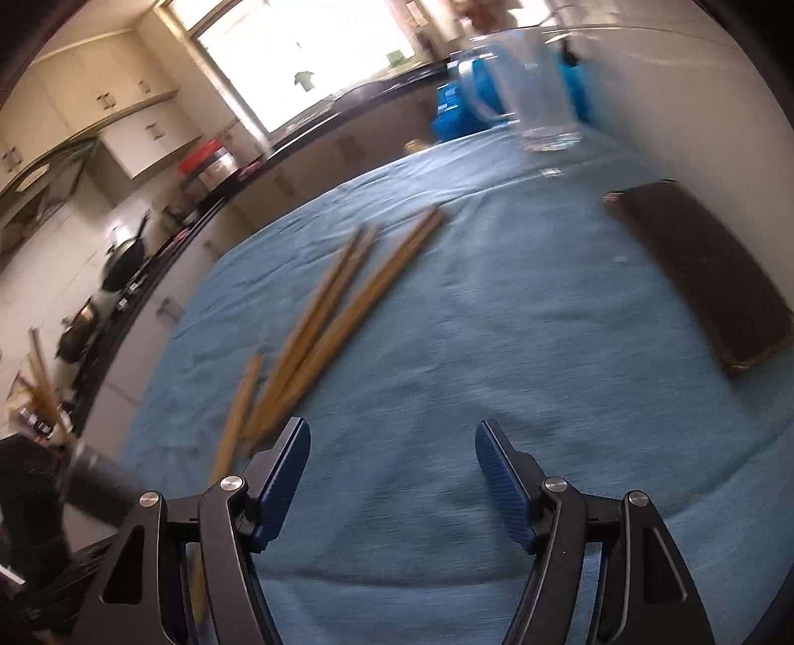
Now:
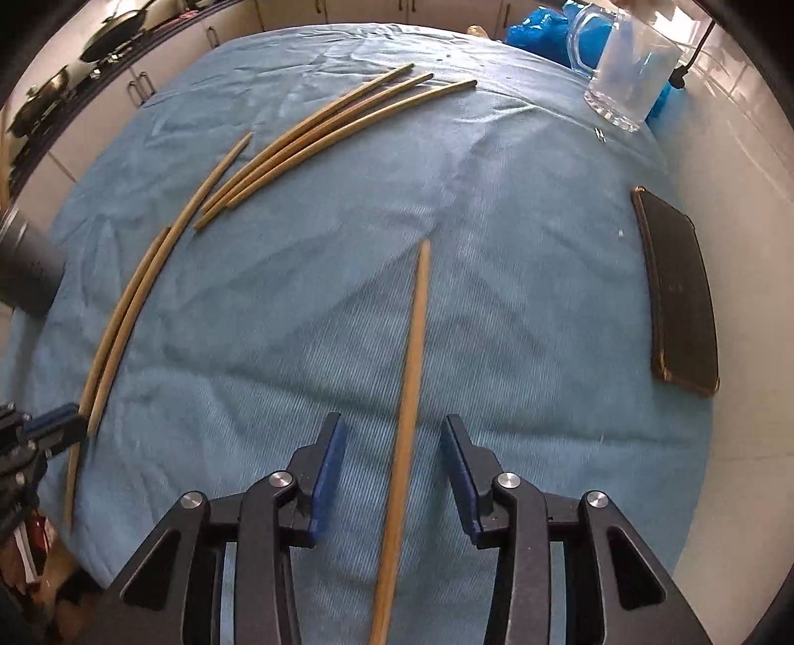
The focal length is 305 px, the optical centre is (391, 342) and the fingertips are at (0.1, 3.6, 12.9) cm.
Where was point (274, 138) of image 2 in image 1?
[280, 353]
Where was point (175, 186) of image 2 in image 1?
[216, 415]
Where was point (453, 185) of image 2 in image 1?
[440, 329]
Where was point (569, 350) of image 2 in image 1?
[626, 429]
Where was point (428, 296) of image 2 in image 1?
[454, 456]
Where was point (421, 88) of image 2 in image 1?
[381, 242]
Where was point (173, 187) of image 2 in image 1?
[215, 416]
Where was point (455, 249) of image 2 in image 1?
[465, 394]
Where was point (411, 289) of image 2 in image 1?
[436, 456]
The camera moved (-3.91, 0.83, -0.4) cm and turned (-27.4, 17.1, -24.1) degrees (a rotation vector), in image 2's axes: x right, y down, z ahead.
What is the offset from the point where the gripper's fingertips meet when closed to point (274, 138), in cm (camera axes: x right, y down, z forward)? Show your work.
In image 1: (280, 353)
Lens distortion: too large to triangulate
Depth by eye ≈ 17.5 cm
Right of the camera ≈ -8.6 cm
Down from the camera ≈ -15.0 cm
From the fingertips = (right, down, depth) - fingertips = (-8.6, -15.0, 17.5) - (0.1, 3.6, 12.9) = (-8.7, -18.6, 4.6) cm
Would closing now pinch that exact spot? no
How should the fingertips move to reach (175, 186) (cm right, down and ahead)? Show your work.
In image 1: (216, 415)
Lens distortion: too large to triangulate
Depth by eye ≈ 16.6 cm
Right of the camera ≈ -16.5 cm
Down from the camera ≈ -11.9 cm
From the fingertips = (right, down, depth) - fingertips = (-16.5, -11.9, 16.6) - (0.1, 3.6, 12.9) = (-16.6, -15.5, 3.7) cm
Would closing now pinch that exact spot? no
